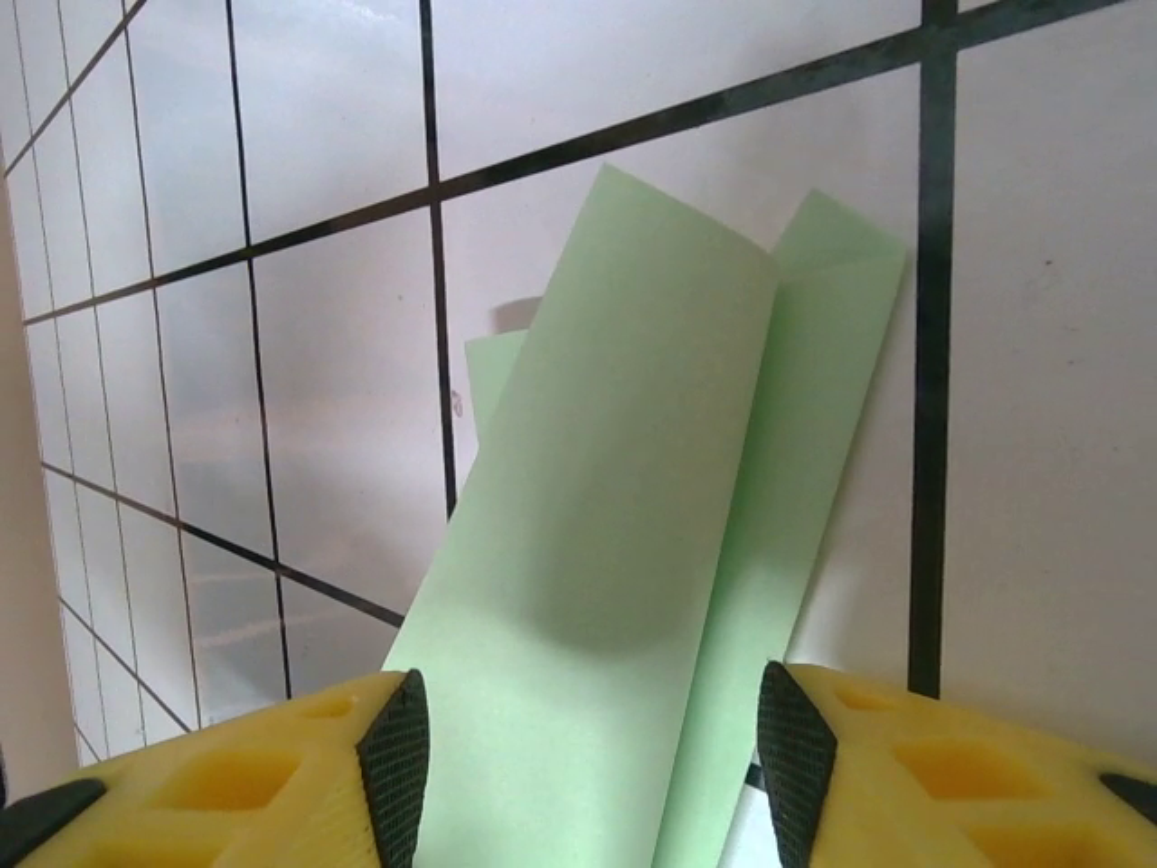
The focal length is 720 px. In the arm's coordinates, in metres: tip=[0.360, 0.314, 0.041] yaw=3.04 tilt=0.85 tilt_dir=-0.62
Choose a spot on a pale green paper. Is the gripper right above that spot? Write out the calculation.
Pale green paper: pixel (552, 632)
Going straight down, the gripper lands at: (692, 659)
Gap right in the image: about -0.018 m
Gap up in the image: about 0.003 m
Image right, in the arm's axes = (cos(yaw), sin(yaw)) = (cos(3.04), sin(3.04)) = (-0.995, 0.101)
Image up, in the arm's axes = (-sin(yaw), cos(yaw)) = (-0.101, -0.995)
Move = gap right * image right + gap up * image up = -0.018 * (-0.995, 0.101) + 0.003 * (-0.101, -0.995) = (0.018, -0.005) m
Goal = tip + move = (0.360, 0.314) + (0.018, -0.005) = (0.378, 0.309) m
Distance to move = sqrt(0.018^2 + (-0.005)^2) = 0.019 m
Lined up (within 0.02 m)? 0.019 < 0.02, so yes
